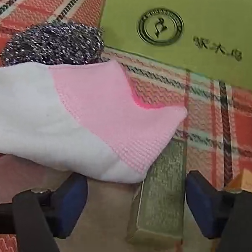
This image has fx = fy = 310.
| distance from camera to the spot at (37, 9) | 26.1 cm |
| distance camera to the steel scourer near (53, 46) | 18.0 cm |
| the open lime-green box near (246, 32) or the olive bar near (162, 195) farther away | the open lime-green box |
| deeper of the spot at (204, 83) and the spot at (195, 127) | the spot at (204, 83) |
| farthest of the spot at (159, 206) and the spot at (224, 101) | the spot at (224, 101) |
